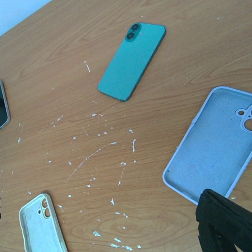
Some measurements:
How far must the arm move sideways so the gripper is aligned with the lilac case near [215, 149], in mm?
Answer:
149mm right.
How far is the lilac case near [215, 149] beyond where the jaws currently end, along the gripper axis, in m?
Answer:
Roughly 0.147m.
